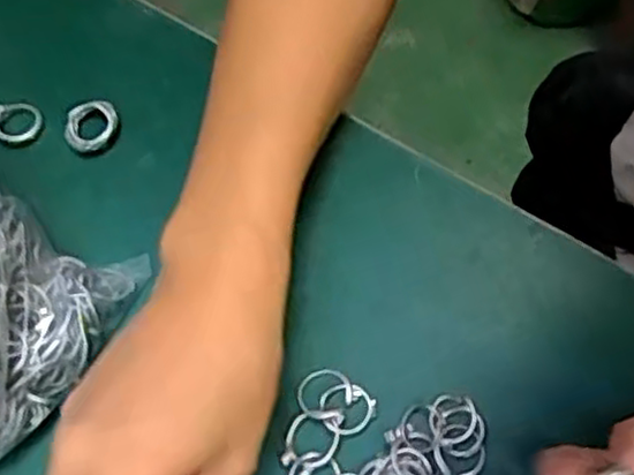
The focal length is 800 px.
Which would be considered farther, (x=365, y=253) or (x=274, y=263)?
(x=365, y=253)

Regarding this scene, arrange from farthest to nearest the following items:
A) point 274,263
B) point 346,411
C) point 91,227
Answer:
point 91,227 → point 346,411 → point 274,263

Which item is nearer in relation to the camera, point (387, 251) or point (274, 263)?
point (274, 263)

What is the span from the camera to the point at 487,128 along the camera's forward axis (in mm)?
1209

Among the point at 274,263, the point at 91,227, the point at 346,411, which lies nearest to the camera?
the point at 274,263

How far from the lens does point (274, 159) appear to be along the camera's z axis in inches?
12.18

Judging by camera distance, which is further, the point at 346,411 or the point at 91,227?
the point at 91,227

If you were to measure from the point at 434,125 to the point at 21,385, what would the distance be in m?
0.95

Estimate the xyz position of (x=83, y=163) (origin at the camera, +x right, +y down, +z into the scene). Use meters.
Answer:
(-0.105, -0.034, 0.386)

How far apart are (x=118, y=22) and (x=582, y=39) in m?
0.94

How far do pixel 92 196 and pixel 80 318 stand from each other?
0.212 ft

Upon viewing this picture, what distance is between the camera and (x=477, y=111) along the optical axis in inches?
47.30

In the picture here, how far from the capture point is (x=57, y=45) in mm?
410

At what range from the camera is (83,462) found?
0.858ft

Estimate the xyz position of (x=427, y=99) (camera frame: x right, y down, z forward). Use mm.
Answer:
(166, -206, 1185)

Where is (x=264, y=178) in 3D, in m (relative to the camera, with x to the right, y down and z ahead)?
(-0.018, -0.022, 0.303)

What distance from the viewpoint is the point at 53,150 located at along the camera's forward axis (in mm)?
390

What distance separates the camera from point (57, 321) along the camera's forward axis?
13.29 inches

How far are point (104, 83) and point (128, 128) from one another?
0.089ft

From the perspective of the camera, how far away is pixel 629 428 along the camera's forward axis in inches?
10.19

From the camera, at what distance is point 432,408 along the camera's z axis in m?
0.32

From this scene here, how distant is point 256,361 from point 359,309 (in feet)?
0.24

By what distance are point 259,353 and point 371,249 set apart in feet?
0.29
